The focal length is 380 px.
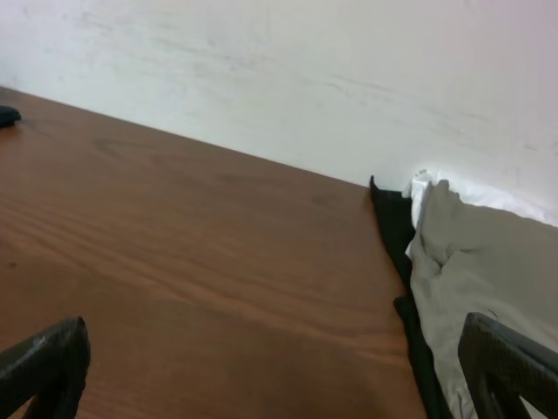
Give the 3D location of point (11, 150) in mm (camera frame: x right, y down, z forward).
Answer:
(-345, -76, 473)

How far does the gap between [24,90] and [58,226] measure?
1.390 feet

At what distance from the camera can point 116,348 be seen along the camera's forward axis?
275 millimetres

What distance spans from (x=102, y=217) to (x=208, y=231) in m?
0.11

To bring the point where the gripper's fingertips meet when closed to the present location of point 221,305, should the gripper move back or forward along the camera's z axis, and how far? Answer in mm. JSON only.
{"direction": "forward", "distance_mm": 239}

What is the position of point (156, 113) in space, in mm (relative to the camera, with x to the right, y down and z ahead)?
(-206, -161, 626)

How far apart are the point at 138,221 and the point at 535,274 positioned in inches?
17.74

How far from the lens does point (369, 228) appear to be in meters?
0.51

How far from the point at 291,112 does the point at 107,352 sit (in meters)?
0.43

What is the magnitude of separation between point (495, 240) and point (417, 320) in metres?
0.19

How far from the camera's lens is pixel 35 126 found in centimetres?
54.5

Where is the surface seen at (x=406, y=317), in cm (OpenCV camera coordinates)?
(12.2, 10.3, 36.3)

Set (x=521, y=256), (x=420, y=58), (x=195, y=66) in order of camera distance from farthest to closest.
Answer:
(x=195, y=66) > (x=420, y=58) > (x=521, y=256)

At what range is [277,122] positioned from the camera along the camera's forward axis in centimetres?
59.8

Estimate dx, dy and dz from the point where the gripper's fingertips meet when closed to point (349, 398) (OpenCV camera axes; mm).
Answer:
(55, 108, 190)

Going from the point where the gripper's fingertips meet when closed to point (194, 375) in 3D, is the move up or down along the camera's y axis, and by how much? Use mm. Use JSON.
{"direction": "down", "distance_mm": 85}

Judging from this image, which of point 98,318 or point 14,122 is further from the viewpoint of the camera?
point 14,122

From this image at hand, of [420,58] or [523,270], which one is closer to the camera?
[523,270]

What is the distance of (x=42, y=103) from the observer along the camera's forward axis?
62.6 centimetres

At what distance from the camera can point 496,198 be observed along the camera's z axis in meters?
0.57

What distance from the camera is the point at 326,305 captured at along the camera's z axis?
364mm

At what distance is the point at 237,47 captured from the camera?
21.81 inches

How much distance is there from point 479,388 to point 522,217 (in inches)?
22.37

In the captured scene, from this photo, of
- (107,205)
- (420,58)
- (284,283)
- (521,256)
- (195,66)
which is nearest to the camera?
(284,283)

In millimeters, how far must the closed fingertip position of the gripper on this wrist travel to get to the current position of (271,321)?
245

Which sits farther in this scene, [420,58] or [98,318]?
[420,58]

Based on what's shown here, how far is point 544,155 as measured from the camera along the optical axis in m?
0.56
